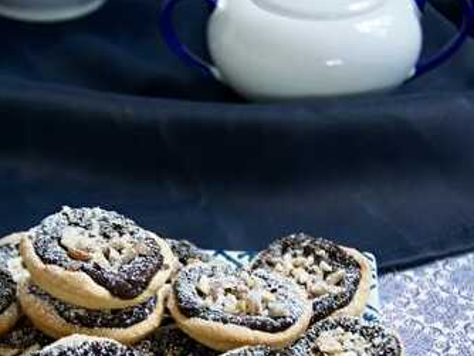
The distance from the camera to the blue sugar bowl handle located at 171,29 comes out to 1004 mm.
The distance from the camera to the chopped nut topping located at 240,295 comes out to 797 mm.
